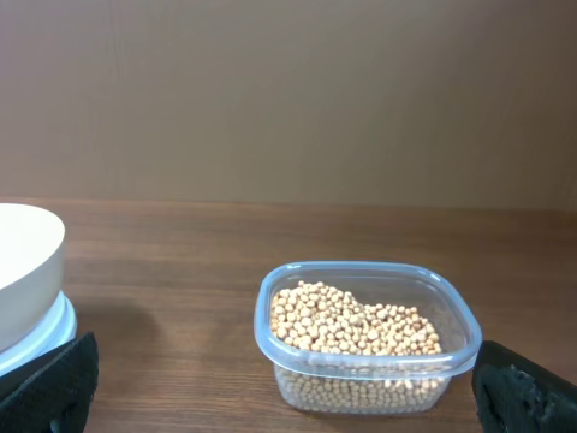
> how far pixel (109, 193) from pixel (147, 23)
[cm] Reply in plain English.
approx 26.5 centimeters
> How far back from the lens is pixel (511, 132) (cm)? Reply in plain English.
About 59.5 centimeters from the camera.
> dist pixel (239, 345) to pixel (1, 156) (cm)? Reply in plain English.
I get 51.5 centimeters.
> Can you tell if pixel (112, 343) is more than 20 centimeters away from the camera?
yes
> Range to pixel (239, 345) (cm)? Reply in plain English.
35.2 centimeters.
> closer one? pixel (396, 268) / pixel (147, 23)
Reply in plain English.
The closer one is pixel (396, 268).
